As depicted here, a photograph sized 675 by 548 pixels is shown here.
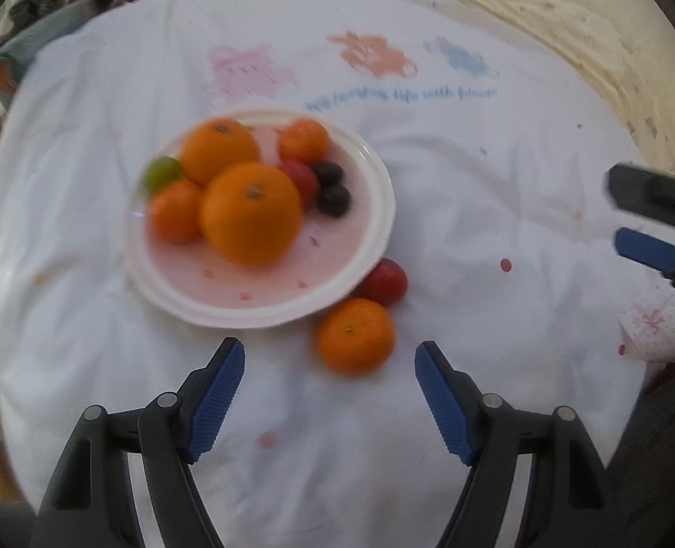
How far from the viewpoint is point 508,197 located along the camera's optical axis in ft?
0.736

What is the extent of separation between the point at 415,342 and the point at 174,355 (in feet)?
0.489

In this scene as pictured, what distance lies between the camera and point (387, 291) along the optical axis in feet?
0.552

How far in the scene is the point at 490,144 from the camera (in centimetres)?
24.7

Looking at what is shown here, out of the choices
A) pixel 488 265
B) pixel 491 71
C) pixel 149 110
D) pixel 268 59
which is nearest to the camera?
pixel 488 265

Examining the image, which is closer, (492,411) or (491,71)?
(492,411)

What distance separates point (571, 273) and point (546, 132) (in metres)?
0.220

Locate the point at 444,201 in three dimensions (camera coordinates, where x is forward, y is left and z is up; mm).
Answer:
(210, -87, 58)

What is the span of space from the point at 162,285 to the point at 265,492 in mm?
136

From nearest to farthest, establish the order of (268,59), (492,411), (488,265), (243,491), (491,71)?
(492,411)
(243,491)
(488,265)
(268,59)
(491,71)

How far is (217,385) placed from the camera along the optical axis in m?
0.084

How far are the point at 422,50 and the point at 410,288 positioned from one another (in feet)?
1.233

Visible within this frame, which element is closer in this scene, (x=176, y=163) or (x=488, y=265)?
(x=176, y=163)

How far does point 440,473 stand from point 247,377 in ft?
0.431

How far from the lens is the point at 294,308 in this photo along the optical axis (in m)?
0.150

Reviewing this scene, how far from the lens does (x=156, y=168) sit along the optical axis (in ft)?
0.537

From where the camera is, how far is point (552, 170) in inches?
9.57

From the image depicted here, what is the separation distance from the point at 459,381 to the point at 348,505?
0.109 meters

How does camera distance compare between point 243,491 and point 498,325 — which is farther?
point 498,325

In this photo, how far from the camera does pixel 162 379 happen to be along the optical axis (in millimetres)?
136

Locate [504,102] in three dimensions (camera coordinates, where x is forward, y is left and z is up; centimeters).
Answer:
(28.3, -23.2, 23.4)

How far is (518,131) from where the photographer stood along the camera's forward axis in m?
0.261

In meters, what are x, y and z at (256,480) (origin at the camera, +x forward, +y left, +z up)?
(0.123, 0.045, -0.117)
